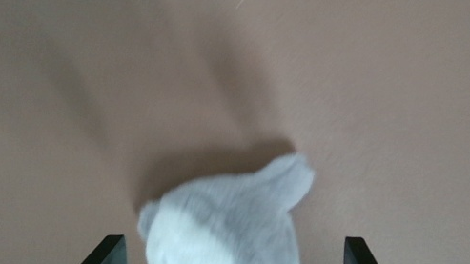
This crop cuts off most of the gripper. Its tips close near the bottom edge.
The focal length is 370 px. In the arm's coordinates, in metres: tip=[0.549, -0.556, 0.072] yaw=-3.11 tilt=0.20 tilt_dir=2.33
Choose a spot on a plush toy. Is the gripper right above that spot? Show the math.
Plush toy: pixel (225, 262)
Spot straight below the gripper: (232, 236)
Gap right in the picture ~ -0.003 m
Gap up in the picture ~ -0.011 m
Picture right, in the arm's axes = (cos(yaw), sin(yaw)) = (cos(-3.11), sin(-3.11)) = (-1.000, -0.032)
Picture up, in the arm's axes = (-sin(yaw), cos(yaw)) = (0.032, -1.000)
Move = gap right * picture right + gap up * picture up = -0.003 * (-1.000, -0.032) + (-0.011) * (0.032, -1.000) = (0.003, 0.011) m
New position = tip + move = (0.549, -0.556) + (0.003, 0.011) = (0.552, -0.545) m
Distance to move = sqrt(0.003**2 + 0.011**2) = 0.011 m
Lined up (within 0.02 m)? 0.011 < 0.02, so yes
